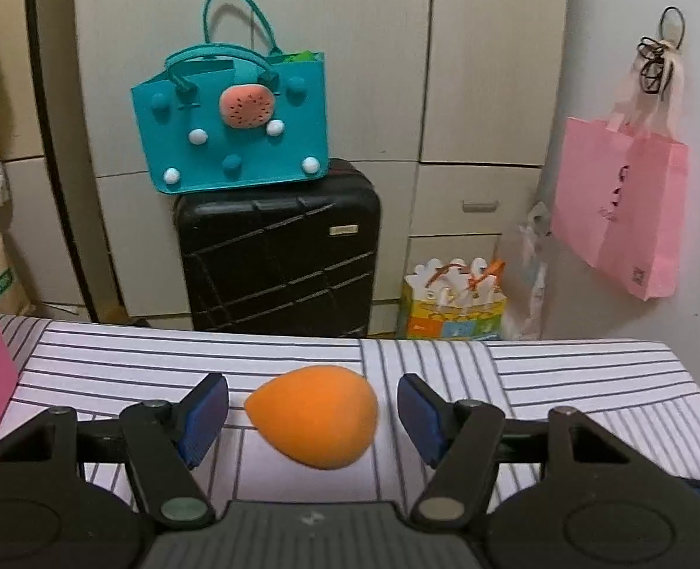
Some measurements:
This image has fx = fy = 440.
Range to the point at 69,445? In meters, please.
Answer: About 0.071 m from the camera.
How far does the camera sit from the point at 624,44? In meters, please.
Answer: Roughly 0.654 m from the viewpoint.
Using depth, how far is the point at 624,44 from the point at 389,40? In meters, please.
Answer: 0.490 m
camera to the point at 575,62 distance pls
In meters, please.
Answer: 0.823 m.
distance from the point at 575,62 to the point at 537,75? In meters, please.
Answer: 0.108 m
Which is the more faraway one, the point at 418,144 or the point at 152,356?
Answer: I'd go with the point at 418,144.
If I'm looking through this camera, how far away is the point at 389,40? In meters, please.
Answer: It's about 0.763 m away.
